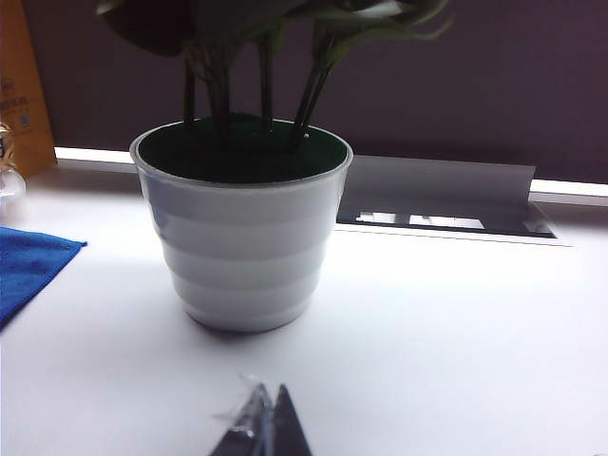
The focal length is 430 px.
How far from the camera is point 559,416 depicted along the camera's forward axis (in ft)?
0.914

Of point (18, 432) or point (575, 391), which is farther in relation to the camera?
point (575, 391)

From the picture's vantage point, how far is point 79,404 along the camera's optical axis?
272 millimetres

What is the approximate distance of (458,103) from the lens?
0.562 m

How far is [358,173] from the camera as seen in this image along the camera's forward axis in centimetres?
56.8

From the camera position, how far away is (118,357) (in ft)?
1.010

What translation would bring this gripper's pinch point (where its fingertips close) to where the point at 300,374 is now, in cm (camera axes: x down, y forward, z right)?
(6.3, 20.5, 0.1)

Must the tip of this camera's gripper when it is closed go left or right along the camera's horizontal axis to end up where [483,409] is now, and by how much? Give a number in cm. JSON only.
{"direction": "right", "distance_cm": 12.0}

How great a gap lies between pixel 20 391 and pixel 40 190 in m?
0.354

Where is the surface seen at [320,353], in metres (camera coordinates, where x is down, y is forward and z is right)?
(0.092, 0.319, 0.006)

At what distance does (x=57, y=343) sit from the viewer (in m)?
0.318

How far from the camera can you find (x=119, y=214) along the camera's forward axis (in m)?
0.506

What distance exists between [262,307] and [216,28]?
188mm

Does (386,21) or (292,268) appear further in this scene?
(292,268)

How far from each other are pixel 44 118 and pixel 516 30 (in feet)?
2.061

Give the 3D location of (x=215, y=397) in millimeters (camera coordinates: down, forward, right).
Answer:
(109, 280, -63)

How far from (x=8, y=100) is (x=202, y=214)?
0.433m

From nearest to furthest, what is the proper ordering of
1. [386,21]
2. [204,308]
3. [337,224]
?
[386,21], [204,308], [337,224]

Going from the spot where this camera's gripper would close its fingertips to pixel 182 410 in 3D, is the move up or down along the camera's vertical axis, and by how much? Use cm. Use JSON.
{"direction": "down", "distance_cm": 7.6}

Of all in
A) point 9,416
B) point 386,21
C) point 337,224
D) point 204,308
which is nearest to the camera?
point 386,21

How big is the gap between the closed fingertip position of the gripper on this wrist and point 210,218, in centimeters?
19.0

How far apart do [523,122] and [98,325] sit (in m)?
0.545

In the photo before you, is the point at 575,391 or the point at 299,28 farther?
the point at 299,28

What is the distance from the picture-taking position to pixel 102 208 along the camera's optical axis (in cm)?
51.7

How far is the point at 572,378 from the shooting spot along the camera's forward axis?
1.011 ft

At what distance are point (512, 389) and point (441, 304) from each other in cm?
9.6

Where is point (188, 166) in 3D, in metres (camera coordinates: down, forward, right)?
(-0.045, 0.310, -0.089)
